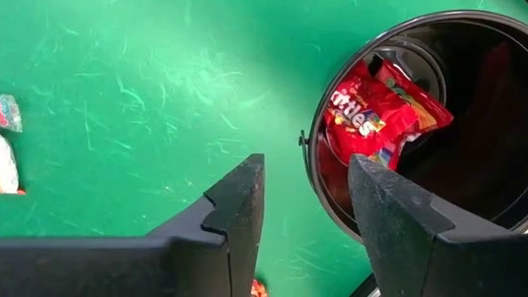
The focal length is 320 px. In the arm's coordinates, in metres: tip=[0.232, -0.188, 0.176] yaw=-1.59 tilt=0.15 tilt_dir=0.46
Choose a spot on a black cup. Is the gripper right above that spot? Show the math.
Black cup: pixel (523, 51)
Going straight down, the gripper lands at: (314, 127)
Offset right in the image ≈ 0.114 m
Offset up in the image ≈ 0.040 m
Image right, in the arm's axes = (cos(yaw), sin(yaw)) = (cos(-1.59), sin(-1.59)) = (-0.019, -1.000)
Image up, in the arm's axes = (-sin(yaw), cos(yaw)) = (1.000, -0.019)
Move = offset right * image right + offset up * image up = 0.114 * (-0.019, -1.000) + 0.040 * (1.000, -0.019) = (0.038, -0.115) m
Goal = tip + move = (0.232, -0.188) + (0.038, -0.115) = (0.270, -0.303) m
Distance to move = sqrt(0.038^2 + (-0.115)^2) = 0.121 m
Lined up (within 0.02 m)? 0.121 >= 0.02, so no
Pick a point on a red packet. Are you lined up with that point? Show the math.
Red packet: pixel (371, 125)
Going straight down, the gripper lands at: (314, 127)
Offset right in the image ≈ 0.045 m
Offset up in the image ≈ -0.016 m
Image right, in the arm's axes = (cos(yaw), sin(yaw)) = (cos(-1.59), sin(-1.59)) = (-0.019, -1.000)
Image up, in the arm's axes = (-sin(yaw), cos(yaw)) = (1.000, -0.019)
Move = offset right * image right + offset up * image up = 0.045 * (-0.019, -1.000) + (-0.016) * (1.000, -0.019) = (-0.017, -0.045) m
Goal = tip + move = (0.232, -0.188) + (-0.017, -0.045) = (0.215, -0.233) m
Distance to move = sqrt((-0.017)^2 + (-0.045)^2) = 0.048 m
Lined up (within 0.02 m)? 0.048 >= 0.02, so no
